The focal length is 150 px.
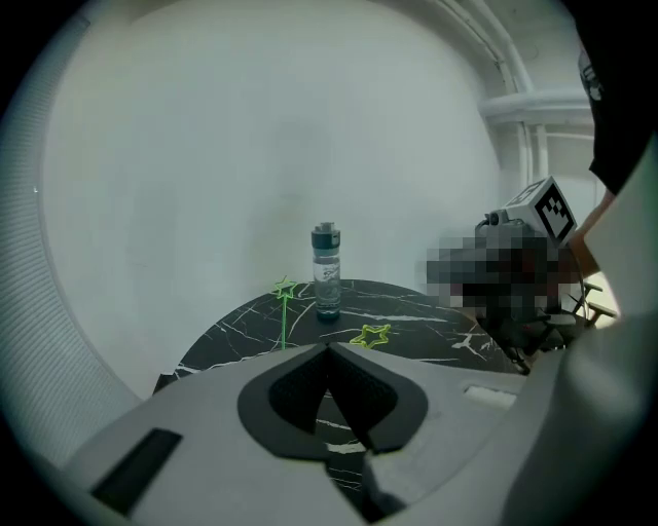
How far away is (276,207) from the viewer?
59.9cm

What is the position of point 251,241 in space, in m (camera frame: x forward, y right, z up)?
(0.610, -0.317, 0.094)

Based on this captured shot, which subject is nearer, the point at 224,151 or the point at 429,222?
the point at 224,151

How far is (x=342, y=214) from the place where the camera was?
2.294 ft

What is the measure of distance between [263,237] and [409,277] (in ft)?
3.061

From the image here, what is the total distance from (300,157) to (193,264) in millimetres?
638

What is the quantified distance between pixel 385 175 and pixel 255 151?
0.606 m

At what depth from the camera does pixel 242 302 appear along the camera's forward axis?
2.203 ft

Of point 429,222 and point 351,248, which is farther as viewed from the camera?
point 429,222

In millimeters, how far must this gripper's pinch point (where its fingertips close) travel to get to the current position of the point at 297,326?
333

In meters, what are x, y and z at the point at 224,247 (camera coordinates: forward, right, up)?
(0.575, -0.424, 0.072)

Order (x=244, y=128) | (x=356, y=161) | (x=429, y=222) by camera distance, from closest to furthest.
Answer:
1. (x=244, y=128)
2. (x=356, y=161)
3. (x=429, y=222)

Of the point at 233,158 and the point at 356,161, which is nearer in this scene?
the point at 233,158

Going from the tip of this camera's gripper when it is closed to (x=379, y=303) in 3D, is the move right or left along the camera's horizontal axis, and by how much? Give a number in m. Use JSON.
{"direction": "right", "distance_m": 0.168}

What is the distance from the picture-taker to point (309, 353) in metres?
0.091

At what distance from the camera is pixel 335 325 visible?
410mm

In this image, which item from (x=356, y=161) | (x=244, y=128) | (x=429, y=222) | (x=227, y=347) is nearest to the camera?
(x=227, y=347)

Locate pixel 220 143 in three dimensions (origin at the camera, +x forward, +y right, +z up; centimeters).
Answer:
(43.0, -40.4, 46.1)

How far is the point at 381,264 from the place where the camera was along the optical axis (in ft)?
2.855

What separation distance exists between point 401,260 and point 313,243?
739 millimetres

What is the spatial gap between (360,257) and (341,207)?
0.916 ft

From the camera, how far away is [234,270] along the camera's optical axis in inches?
24.36

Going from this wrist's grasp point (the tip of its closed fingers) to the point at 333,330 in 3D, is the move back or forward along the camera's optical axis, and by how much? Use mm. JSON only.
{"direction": "forward", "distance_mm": 281}

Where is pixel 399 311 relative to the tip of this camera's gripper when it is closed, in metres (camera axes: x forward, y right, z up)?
(0.335, 0.216, -0.095)

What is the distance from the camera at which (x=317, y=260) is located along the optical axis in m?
0.377

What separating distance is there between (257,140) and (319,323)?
0.698 metres

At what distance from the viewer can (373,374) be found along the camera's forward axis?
6.2 centimetres
